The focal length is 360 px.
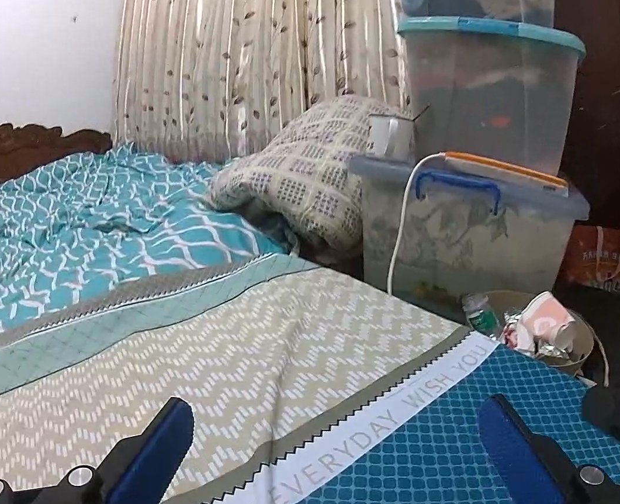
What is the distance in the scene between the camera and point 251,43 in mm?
1462

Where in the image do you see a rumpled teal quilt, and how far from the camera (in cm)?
(73, 233), 99.0 cm

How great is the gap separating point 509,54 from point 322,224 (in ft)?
1.69

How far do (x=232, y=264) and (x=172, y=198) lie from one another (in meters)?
0.61

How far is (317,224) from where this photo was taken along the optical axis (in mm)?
753

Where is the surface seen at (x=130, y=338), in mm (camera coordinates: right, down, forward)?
(-250, 111, 441)

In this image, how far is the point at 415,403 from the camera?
318mm

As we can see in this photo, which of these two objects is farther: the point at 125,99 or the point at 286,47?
the point at 125,99

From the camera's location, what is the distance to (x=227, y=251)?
76.6cm

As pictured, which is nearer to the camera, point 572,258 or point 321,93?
point 572,258

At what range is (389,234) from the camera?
713mm

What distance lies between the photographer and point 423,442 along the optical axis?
0.883 feet

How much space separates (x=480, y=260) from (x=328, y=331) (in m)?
0.35

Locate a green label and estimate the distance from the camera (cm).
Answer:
(482, 312), 47.2 cm

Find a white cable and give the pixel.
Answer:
(397, 246)

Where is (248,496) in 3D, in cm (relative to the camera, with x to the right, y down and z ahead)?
(-5.1, 18.3, 22.5)

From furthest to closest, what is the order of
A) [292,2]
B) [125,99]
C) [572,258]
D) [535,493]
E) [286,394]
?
[125,99]
[292,2]
[572,258]
[286,394]
[535,493]

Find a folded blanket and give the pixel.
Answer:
[301,169]

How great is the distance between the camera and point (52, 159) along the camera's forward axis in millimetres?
1709

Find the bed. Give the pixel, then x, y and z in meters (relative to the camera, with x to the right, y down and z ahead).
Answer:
(208, 379), at (-0.115, 0.138, 0.369)

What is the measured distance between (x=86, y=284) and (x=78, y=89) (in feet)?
6.49

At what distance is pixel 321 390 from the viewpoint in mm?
346

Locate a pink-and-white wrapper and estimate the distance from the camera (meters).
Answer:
[547, 315], 0.460 meters
